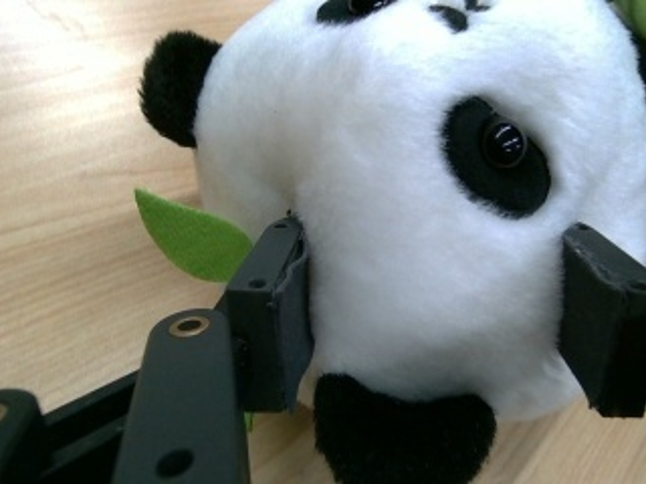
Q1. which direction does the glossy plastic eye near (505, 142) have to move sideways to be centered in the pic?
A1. left

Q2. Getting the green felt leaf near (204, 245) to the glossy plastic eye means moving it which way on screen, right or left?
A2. right

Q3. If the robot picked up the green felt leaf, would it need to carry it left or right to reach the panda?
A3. right

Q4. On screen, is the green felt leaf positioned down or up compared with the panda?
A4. down

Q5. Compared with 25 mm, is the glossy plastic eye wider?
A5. Nope

